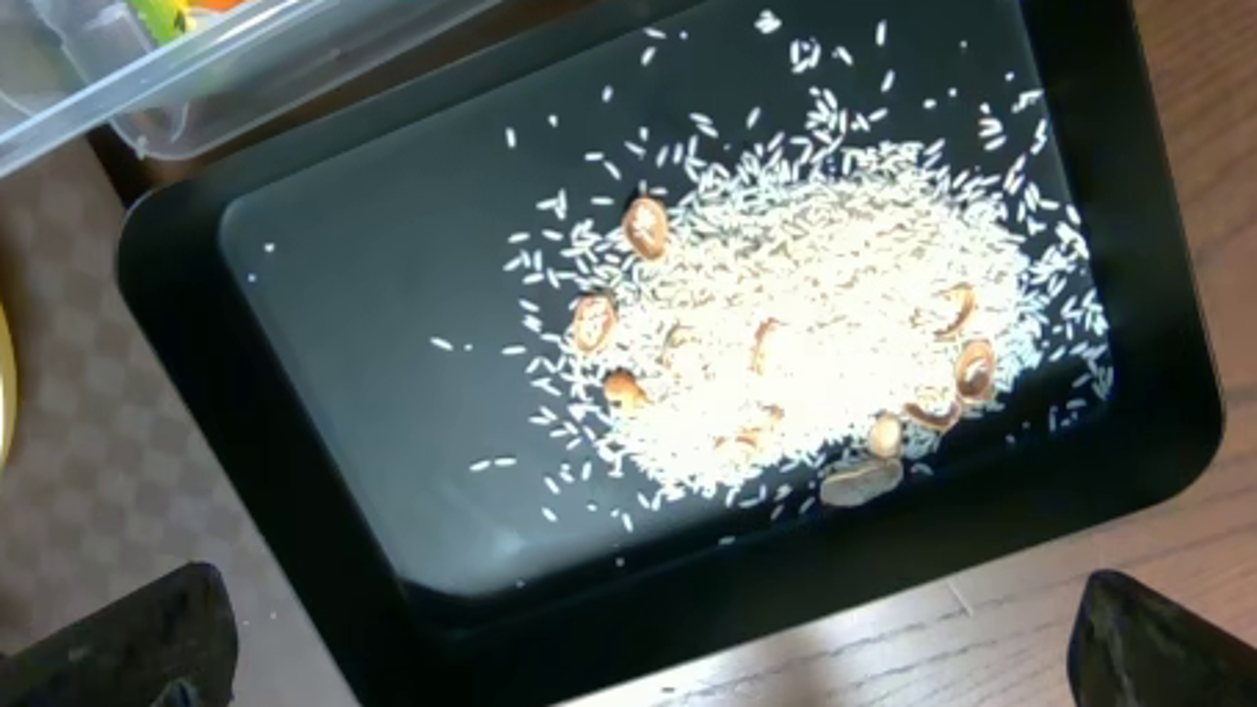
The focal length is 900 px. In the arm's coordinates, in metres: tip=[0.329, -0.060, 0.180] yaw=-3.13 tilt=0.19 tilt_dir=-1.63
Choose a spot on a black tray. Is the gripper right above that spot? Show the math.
Black tray: at (493, 611)
Where the gripper would land: (637, 285)
Error right in the picture ~ -0.050 m
Error up in the picture ~ -0.119 m
Picture right, in the arm's axes = (cos(yaw), sin(yaw)) = (cos(-3.13), sin(-3.13)) = (-1.000, -0.012)
Picture up, in the arm's axes = (-sin(yaw), cos(yaw)) = (0.012, -1.000)
Move = error right * picture right + error up * picture up = -0.050 * (-1.000, -0.012) + (-0.119) * (0.012, -1.000) = (0.049, 0.120) m
New position = tip + move = (0.329, -0.060) + (0.049, 0.120) = (0.378, 0.060) m
Length of the move = sqrt(0.049**2 + 0.120**2) = 0.130 m
Lined up (within 0.02 m)? 0.130 >= 0.02, so no
